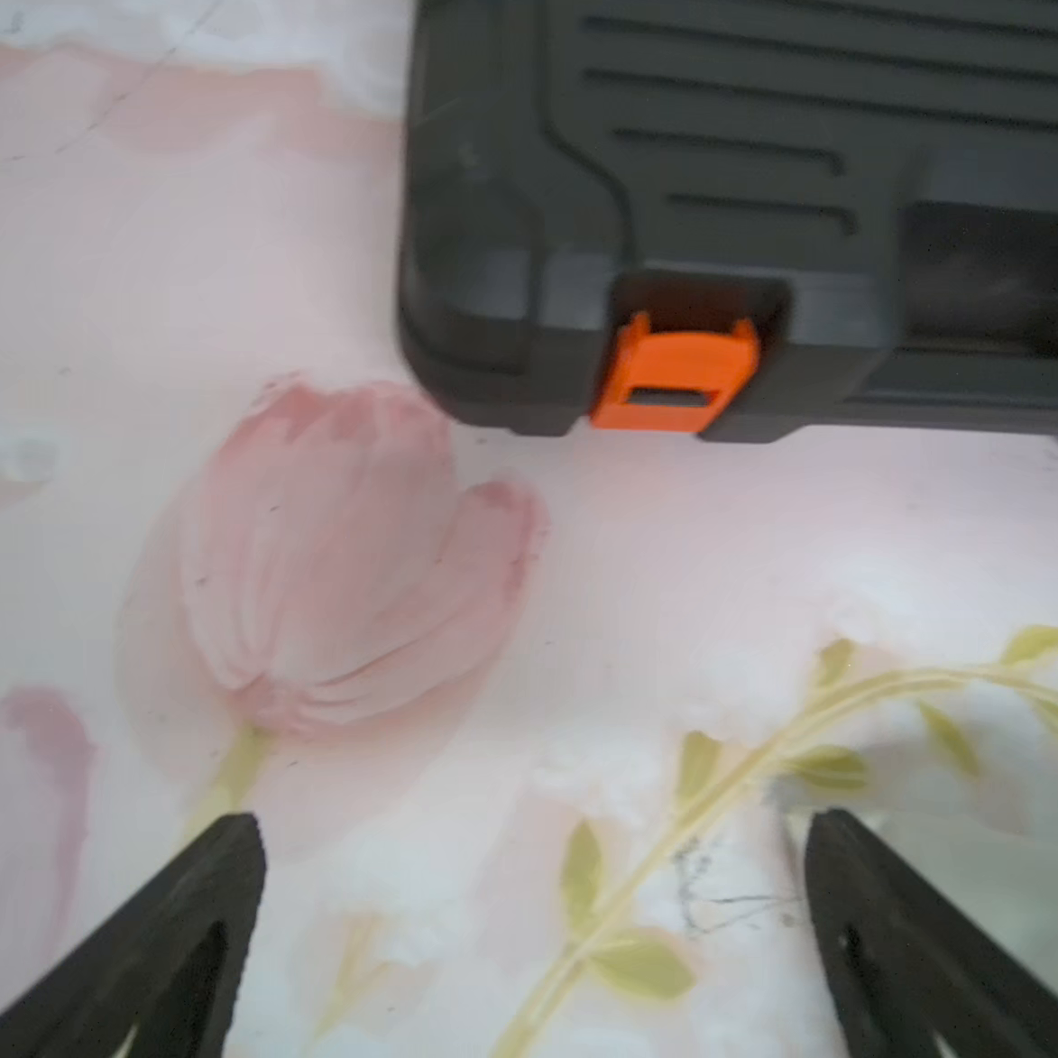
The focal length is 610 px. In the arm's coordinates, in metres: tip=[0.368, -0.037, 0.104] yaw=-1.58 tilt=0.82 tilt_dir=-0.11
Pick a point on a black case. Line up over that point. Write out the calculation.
Black case: pixel (1041, 203)
Where the gripper would land: (504, 794)
Gap right in the image ~ 0.146 m
Gap up in the image ~ 0.146 m
Image right, in the arm's axes = (cos(yaw), sin(yaw)) = (cos(-1.58), sin(-1.58)) = (-0.009, -1.000)
Image up, in the arm's axes = (-sin(yaw), cos(yaw)) = (1.000, -0.009)
Move = gap right * image right + gap up * image up = 0.146 * (-0.009, -1.000) + 0.146 * (1.000, -0.009) = (0.145, -0.147) m
Goal = tip + move = (0.368, -0.037) + (0.145, -0.147) = (0.513, -0.184) m
Distance to move = sqrt(0.145**2 + (-0.147)**2) = 0.206 m
Already lined up (within 0.02 m)? 0.206 >= 0.02, so no
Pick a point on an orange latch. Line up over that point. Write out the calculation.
Orange latch: pixel (680, 375)
Where the gripper would land: (504, 794)
Gap right in the image ~ 0.042 m
Gap up in the image ~ 0.098 m
Image right, in the arm's axes = (cos(yaw), sin(yaw)) = (cos(-1.58), sin(-1.58)) = (-0.009, -1.000)
Image up, in the arm's axes = (-sin(yaw), cos(yaw)) = (1.000, -0.009)
Move = gap right * image right + gap up * image up = 0.042 * (-0.009, -1.000) + 0.098 * (1.000, -0.009) = (0.098, -0.043) m
Goal = tip + move = (0.368, -0.037) + (0.098, -0.043) = (0.466, -0.080) m
Distance to move = sqrt(0.098**2 + (-0.043)**2) = 0.107 m
Already lined up (within 0.02 m)? 0.107 >= 0.02, so no
